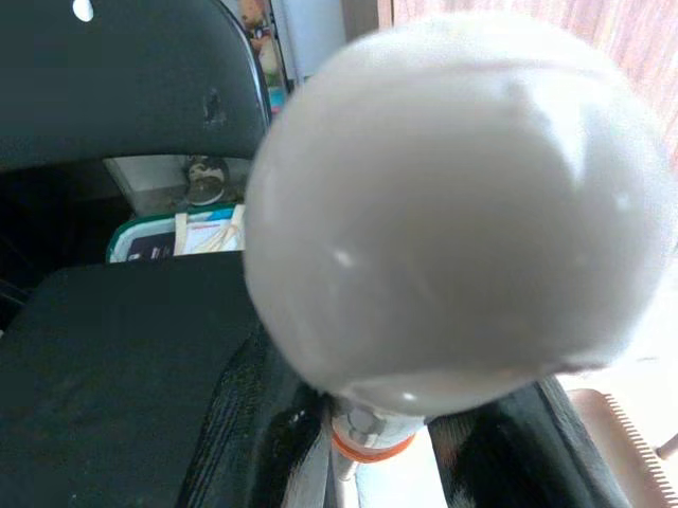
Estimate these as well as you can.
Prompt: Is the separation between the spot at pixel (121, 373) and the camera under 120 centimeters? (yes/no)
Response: yes

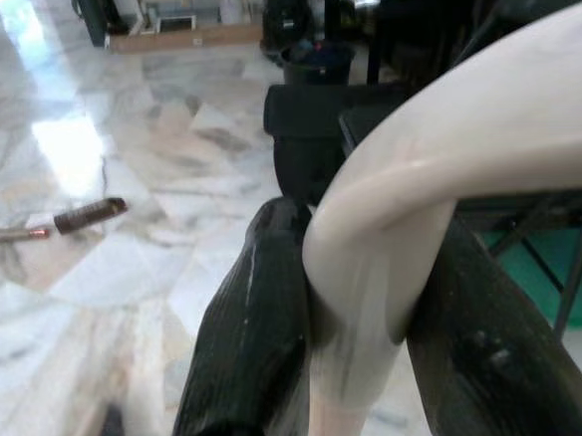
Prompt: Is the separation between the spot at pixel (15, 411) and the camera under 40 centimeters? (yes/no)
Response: no

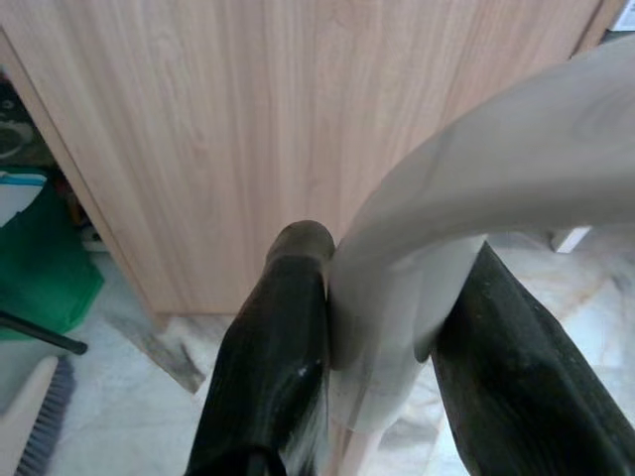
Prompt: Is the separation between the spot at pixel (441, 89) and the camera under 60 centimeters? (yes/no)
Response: yes

